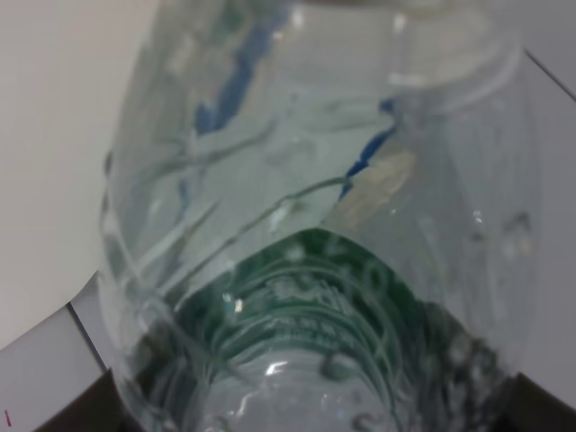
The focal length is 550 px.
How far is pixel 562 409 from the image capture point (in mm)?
84

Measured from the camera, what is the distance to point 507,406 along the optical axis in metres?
0.101
